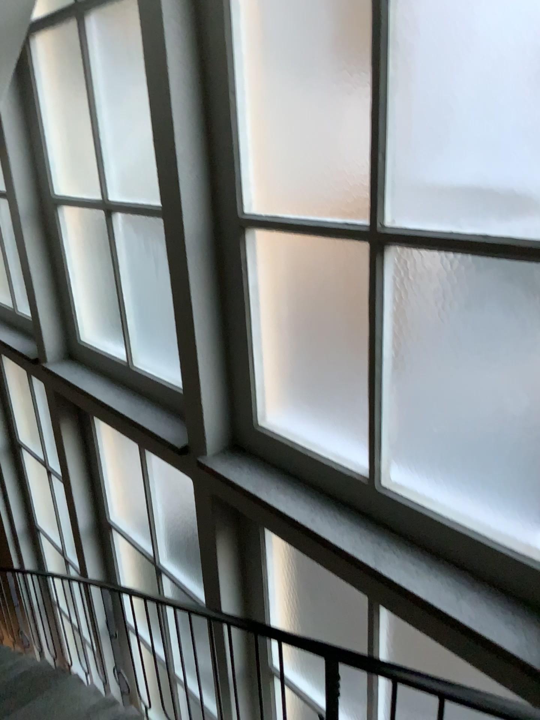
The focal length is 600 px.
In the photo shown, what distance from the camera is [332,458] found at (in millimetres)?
2182

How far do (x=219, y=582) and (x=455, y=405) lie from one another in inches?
64.1

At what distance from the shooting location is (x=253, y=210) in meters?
2.13

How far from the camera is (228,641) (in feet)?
7.62

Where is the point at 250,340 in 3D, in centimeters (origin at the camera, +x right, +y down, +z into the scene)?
(-7, -5, 233)

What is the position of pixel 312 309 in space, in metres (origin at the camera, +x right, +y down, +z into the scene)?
(0.15, -0.15, 2.04)

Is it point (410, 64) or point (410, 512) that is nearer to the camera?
point (410, 64)

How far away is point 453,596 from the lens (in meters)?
1.71

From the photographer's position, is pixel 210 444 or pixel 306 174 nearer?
pixel 306 174

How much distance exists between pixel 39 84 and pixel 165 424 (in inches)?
81.4

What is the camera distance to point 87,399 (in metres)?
3.33

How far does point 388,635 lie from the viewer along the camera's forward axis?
2.15m

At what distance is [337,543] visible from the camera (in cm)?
195

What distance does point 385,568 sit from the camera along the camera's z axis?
1.83m

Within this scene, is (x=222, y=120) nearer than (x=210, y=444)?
Yes

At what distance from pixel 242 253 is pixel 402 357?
76 centimetres

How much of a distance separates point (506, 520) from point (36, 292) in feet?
9.87

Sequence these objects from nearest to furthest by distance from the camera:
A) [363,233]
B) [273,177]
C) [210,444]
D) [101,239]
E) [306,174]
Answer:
[363,233] < [306,174] < [273,177] < [210,444] < [101,239]

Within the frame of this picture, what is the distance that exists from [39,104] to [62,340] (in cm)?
137

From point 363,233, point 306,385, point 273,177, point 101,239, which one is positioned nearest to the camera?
point 363,233

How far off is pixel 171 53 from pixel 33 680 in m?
4.50

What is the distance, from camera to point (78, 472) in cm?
397

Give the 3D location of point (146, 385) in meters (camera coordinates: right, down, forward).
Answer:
(-0.64, 0.17, 3.12)
